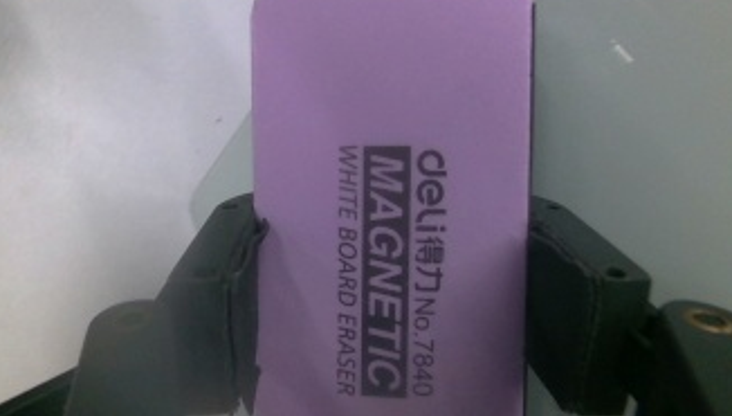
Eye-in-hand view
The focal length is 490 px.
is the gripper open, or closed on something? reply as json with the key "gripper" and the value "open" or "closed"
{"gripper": "closed"}
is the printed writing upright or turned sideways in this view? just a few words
turned sideways
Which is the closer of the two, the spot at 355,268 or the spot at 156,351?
the spot at 156,351
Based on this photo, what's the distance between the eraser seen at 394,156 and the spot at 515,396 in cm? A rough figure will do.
approximately 5 cm
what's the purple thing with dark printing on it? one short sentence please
it's a deli magnetic whiteboard eraser.
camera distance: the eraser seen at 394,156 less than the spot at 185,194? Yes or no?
yes
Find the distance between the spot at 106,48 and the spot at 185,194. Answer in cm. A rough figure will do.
approximately 9 cm
